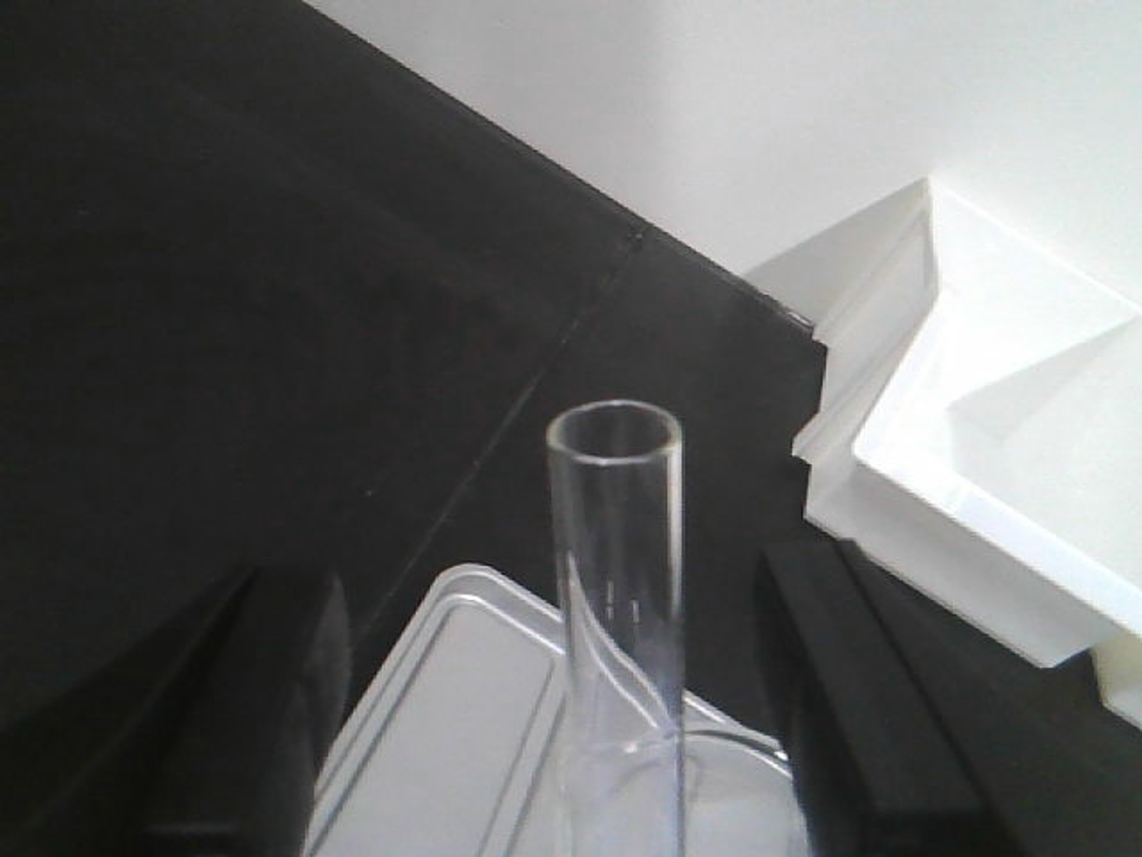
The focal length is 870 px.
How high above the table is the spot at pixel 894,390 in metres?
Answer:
0.085 m
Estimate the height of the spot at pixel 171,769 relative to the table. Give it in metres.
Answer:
0.148 m
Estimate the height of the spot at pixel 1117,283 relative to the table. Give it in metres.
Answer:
0.124 m
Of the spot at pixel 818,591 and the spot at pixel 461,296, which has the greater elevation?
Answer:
The spot at pixel 818,591
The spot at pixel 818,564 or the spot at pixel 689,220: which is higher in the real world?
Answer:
The spot at pixel 818,564
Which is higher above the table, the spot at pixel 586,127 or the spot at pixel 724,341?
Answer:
The spot at pixel 586,127
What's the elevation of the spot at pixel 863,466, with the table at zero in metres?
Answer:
0.054 m
